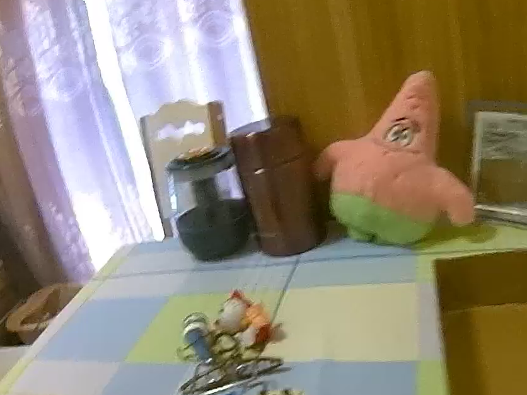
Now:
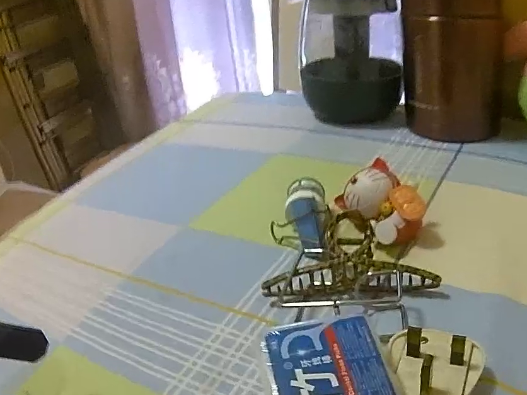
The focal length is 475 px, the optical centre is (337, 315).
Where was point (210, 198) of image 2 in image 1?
[134, 339]
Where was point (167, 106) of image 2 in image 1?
[69, 248]
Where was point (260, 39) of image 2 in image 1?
[139, 175]
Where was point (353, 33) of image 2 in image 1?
[206, 192]
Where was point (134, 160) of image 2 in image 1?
[70, 318]
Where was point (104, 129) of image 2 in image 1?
[17, 279]
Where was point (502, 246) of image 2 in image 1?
[323, 327]
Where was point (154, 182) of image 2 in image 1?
[91, 333]
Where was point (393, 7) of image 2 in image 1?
[229, 164]
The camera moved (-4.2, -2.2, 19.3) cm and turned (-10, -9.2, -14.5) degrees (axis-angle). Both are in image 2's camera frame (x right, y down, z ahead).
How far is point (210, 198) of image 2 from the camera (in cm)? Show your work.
In image 1: (134, 339)
Lens distortion: too large to triangulate
Depth ≈ 40.9 cm
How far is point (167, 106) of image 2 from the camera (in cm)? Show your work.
In image 1: (69, 248)
Lens distortion: too large to triangulate
Depth ≈ 173.8 cm
